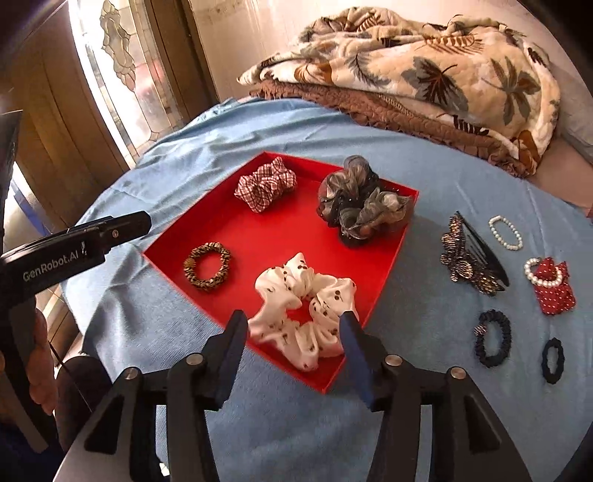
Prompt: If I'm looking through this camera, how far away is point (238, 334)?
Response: ~9.5 centimeters

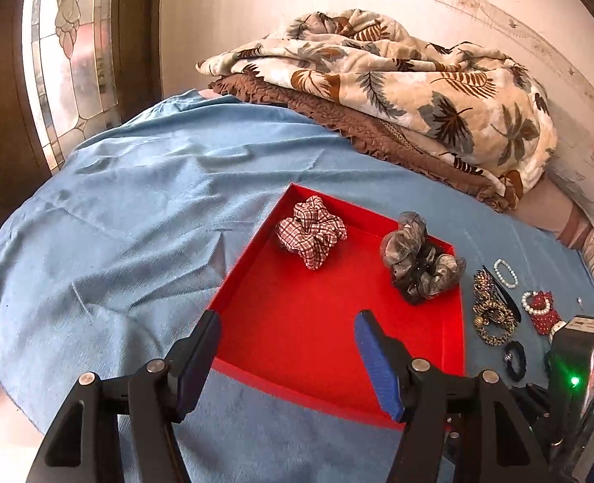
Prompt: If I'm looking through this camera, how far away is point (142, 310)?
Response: ~20.1 centimeters

